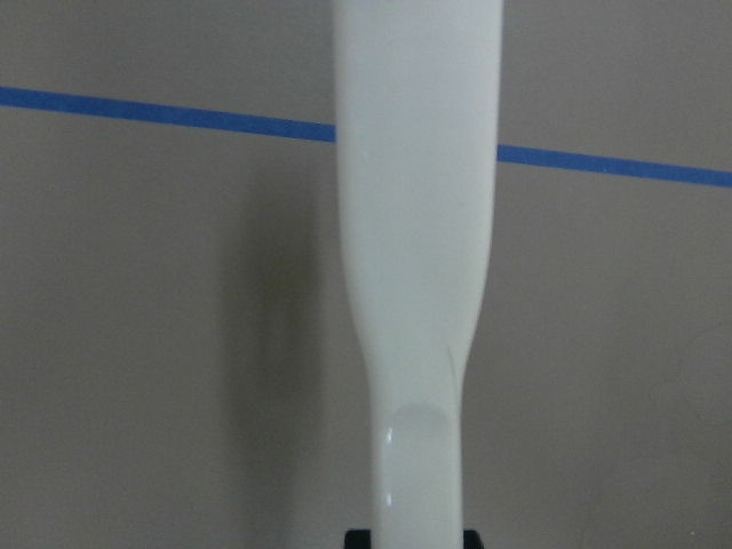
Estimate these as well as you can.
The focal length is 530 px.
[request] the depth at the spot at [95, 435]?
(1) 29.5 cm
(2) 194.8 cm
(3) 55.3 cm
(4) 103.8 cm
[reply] (1)
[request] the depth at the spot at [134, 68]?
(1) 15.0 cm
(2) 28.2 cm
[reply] (2)
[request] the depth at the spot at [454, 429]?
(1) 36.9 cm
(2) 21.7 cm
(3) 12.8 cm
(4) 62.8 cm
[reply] (3)
